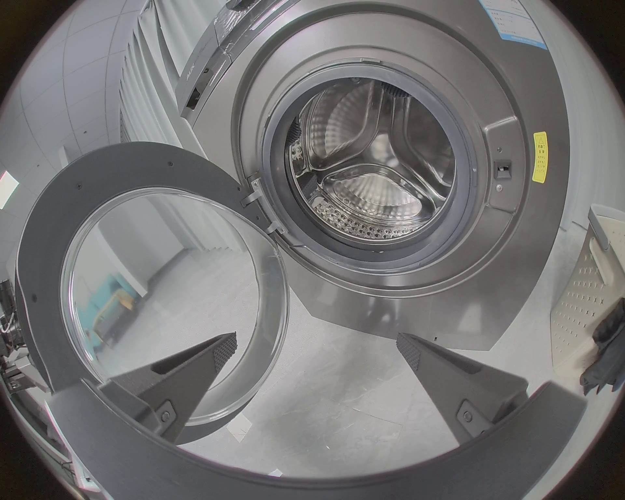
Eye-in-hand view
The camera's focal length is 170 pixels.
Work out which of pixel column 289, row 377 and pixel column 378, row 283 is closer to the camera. pixel column 378, row 283
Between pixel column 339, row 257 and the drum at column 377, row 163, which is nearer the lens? pixel column 339, row 257
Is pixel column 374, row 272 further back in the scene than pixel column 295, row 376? no
